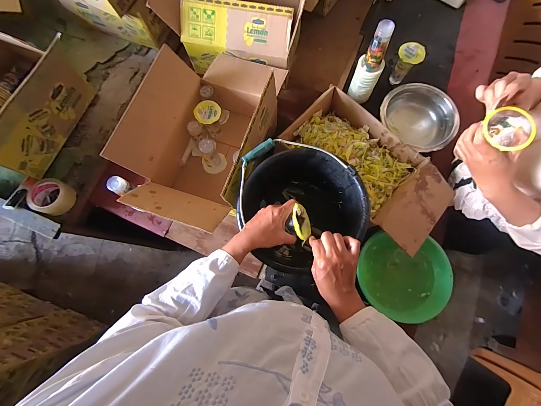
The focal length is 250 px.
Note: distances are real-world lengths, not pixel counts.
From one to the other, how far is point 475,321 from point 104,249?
2.03 metres

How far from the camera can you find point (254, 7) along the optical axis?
0.69 m

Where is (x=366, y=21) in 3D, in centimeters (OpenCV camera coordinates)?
(35.6, -67.3, 91.9)

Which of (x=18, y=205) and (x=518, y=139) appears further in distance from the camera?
(x=18, y=205)

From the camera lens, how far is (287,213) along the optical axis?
0.49m

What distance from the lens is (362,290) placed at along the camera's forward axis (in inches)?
25.56

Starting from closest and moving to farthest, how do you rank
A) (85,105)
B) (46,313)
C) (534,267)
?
(85,105) → (46,313) → (534,267)

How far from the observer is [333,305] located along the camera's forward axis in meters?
0.43

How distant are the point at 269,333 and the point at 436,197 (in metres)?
0.61

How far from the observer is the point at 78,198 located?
73.4 cm

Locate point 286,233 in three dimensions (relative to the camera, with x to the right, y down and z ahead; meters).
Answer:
(0.032, 0.060, 0.487)

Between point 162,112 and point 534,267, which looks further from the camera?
point 534,267

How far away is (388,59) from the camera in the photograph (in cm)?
91.2

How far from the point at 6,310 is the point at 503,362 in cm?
209.5

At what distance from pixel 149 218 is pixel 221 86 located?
44.9cm

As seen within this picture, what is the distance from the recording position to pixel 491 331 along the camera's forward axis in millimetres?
1268

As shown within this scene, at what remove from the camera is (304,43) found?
2.894 ft

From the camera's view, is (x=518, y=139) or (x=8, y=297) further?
(x=8, y=297)

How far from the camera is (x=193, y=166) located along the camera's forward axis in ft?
2.58

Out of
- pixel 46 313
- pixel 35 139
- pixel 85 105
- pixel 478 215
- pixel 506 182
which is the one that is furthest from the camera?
pixel 46 313

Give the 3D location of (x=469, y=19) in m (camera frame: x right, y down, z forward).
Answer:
(0.689, -0.637, 0.860)

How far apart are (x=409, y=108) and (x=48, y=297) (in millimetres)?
1816

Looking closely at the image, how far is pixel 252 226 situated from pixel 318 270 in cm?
14.6
